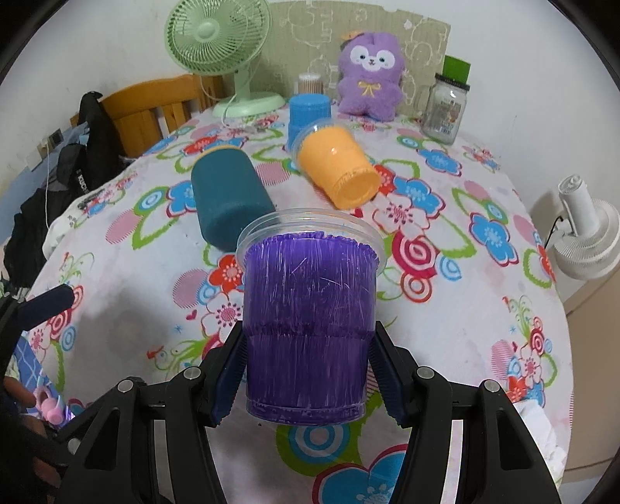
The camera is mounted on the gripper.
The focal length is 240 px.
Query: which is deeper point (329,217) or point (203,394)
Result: Point (329,217)
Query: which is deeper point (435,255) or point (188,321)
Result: Point (435,255)
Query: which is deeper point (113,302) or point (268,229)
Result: Point (113,302)
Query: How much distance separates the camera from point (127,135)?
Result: 64.1 centimetres
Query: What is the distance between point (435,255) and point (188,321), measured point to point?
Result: 22.3 centimetres
